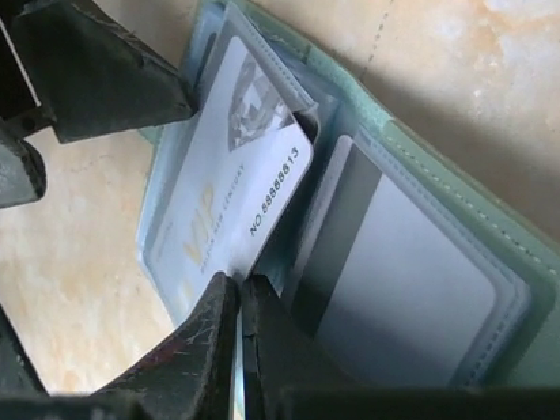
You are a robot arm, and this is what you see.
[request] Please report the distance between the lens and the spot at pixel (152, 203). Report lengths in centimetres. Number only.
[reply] 20.1
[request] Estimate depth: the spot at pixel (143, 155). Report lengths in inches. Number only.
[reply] 9.1
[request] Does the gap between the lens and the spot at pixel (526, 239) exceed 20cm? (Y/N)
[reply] N.
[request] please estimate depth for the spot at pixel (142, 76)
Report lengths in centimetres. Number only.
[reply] 17.7
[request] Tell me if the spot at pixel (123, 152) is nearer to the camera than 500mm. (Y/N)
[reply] Y.
